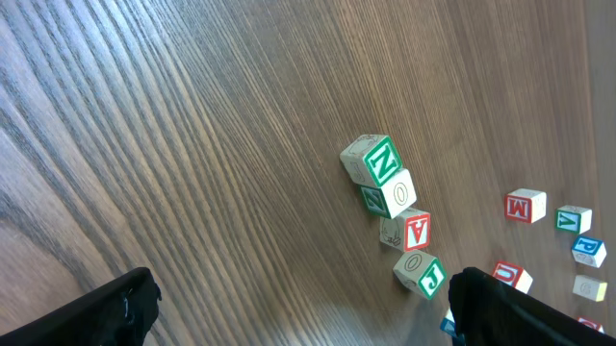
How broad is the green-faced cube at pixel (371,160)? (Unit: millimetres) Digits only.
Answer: 40
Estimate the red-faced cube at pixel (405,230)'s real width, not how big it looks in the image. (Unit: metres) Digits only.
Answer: 0.041
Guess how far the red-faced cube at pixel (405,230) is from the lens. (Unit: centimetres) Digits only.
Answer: 25.1
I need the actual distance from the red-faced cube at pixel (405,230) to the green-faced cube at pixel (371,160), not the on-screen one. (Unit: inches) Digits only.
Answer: 2.7
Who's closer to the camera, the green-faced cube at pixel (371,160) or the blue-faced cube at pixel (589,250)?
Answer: green-faced cube
